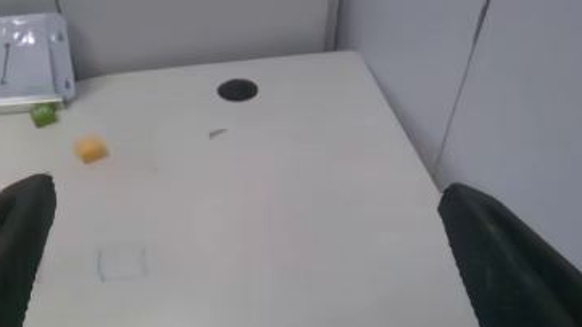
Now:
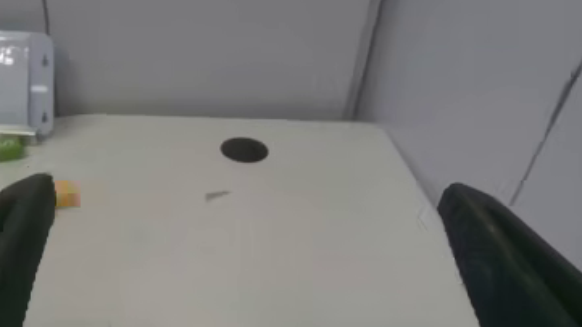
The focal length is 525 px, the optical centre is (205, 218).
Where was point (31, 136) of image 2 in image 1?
[59, 102]
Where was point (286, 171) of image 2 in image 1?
[276, 105]
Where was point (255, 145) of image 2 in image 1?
[246, 85]
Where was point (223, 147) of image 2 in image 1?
[219, 90]
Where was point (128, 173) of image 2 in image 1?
[142, 123]
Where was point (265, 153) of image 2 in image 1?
[255, 91]
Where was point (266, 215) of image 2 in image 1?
[258, 145]
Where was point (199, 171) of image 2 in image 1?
[200, 113]
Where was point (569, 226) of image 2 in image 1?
[488, 129]
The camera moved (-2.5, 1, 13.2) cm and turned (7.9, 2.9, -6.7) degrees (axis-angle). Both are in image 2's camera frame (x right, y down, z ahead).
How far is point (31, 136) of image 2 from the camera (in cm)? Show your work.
Match in image 1: (59, 102)
Lens distortion: small
With the camera's turn undone = (59, 102) rotated by (-7.9, -2.9, 6.7) degrees = (44, 157)
Disparity in y = 157 − 136 = 21 px
Pixels from centre = 157 − 218 = -61 px
Depth = (focal length × move down − pixels from centre × move ahead) ÷ disparity = (525 × 1 − (-61) × 13.2) ÷ 21 = (525 − (-805.2)) ÷ 21 = 1330.2 ÷ 21 = 63.3 cm
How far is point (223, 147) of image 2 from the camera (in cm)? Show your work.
Match in image 1: (219, 90)
Lens distortion: small
With the camera's turn undone = (219, 90) rotated by (-7.9, -2.9, 6.7) degrees = (203, 165)
Disparity in x = 203 − 223 = -20 px
Pixels from centre = 203 − 205 = -2 px
Depth = (focal length × move right − pixels from centre × move ahead) ÷ disparity = (525 × (-2.5) − (-2) × 13.2) ÷ (-20) = (-1312.5 − (-26.4)) ÷ (-20) = -1286.1 ÷ (-20) = 64.3 cm
